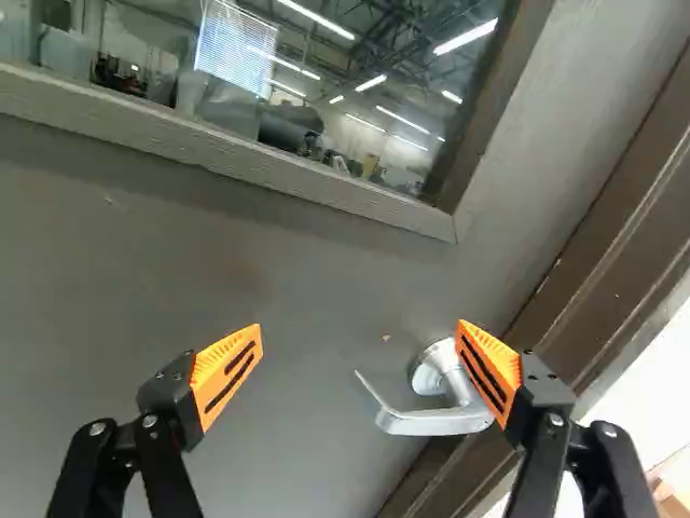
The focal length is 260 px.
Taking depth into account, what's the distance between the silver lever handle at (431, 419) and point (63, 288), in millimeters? Estimated: 284 mm.
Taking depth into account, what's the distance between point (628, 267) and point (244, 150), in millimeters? Estimated: 325 mm.
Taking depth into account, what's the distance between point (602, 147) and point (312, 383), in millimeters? Estimated: 347 mm.
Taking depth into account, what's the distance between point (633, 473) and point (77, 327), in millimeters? Estimated: 298 mm.
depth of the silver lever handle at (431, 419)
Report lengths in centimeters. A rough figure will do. The depth is 22 cm.
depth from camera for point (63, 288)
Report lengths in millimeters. 159 mm from the camera.
